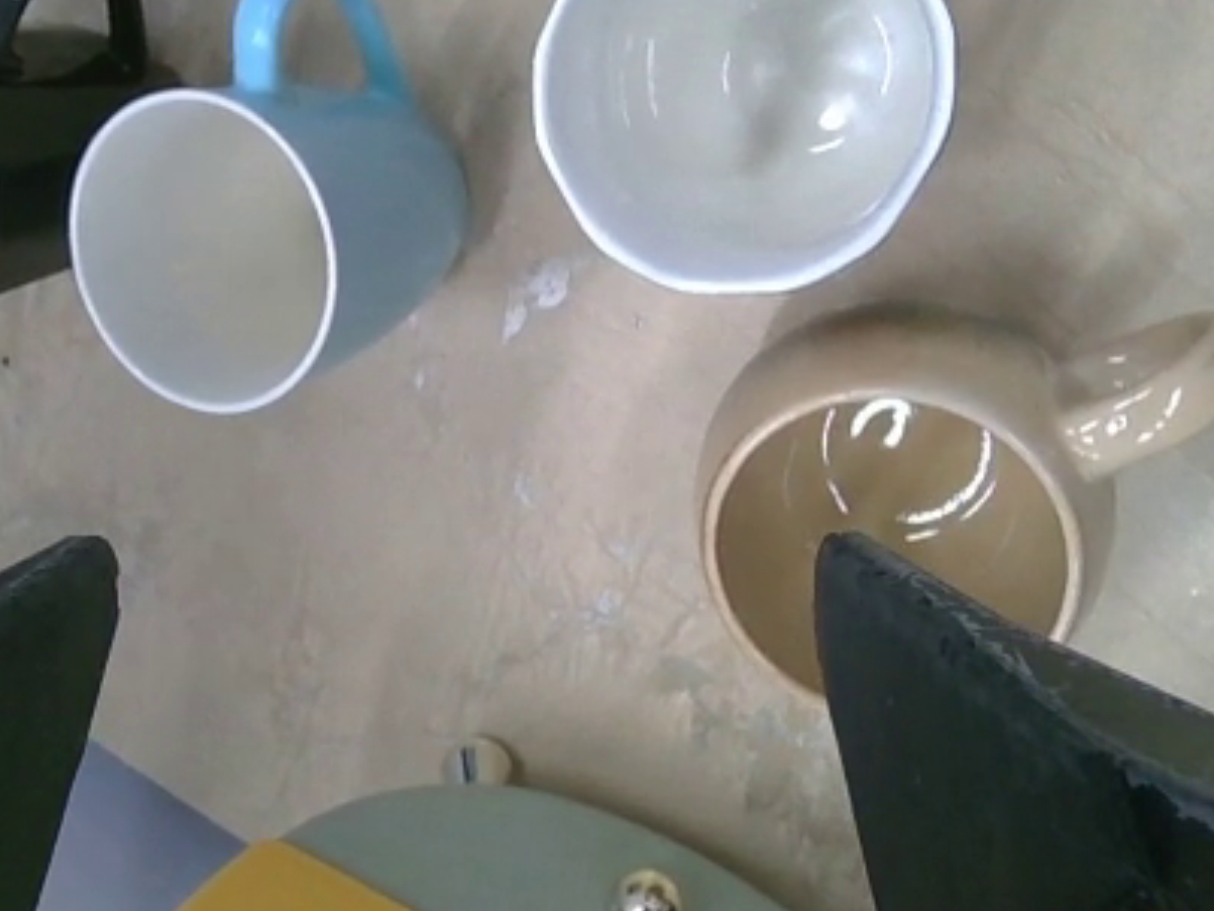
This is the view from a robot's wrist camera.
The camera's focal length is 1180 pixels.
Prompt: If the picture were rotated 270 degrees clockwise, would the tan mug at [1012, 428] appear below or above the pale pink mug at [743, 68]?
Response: above

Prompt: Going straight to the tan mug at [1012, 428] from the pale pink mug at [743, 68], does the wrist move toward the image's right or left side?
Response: right

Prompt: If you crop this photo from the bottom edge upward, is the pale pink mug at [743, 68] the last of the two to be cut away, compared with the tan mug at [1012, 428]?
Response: yes

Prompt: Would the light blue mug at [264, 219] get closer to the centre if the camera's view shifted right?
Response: no

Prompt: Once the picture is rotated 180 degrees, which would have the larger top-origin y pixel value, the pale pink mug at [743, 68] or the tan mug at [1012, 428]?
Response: the pale pink mug

